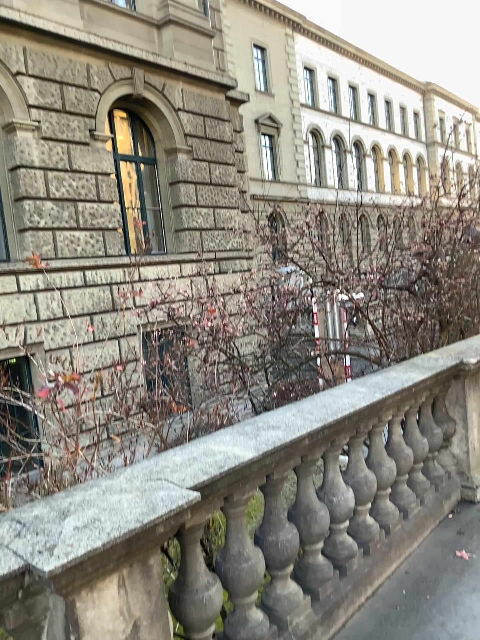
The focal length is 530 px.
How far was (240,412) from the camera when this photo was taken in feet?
9.19

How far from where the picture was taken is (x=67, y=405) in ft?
6.28

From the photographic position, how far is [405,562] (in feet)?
9.98

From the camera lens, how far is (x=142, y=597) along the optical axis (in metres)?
1.56

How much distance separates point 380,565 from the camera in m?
2.86

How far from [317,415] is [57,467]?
3.84 ft

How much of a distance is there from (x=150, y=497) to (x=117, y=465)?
351 millimetres

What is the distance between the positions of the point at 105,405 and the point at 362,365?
116 inches

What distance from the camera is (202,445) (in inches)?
80.2

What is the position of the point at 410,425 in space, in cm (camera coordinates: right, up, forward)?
(108, -71, 334)

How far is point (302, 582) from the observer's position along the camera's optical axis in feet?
7.95

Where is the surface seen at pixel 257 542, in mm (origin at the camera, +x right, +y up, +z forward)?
(79, -969, 2234)

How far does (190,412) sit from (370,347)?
238 centimetres

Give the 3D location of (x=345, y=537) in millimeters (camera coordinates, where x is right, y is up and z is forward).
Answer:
(554, -1172, 2762)

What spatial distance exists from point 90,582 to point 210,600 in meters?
0.67

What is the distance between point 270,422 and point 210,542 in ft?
1.87

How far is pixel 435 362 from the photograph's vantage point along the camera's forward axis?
11.2 ft

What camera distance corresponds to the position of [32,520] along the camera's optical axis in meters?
1.45
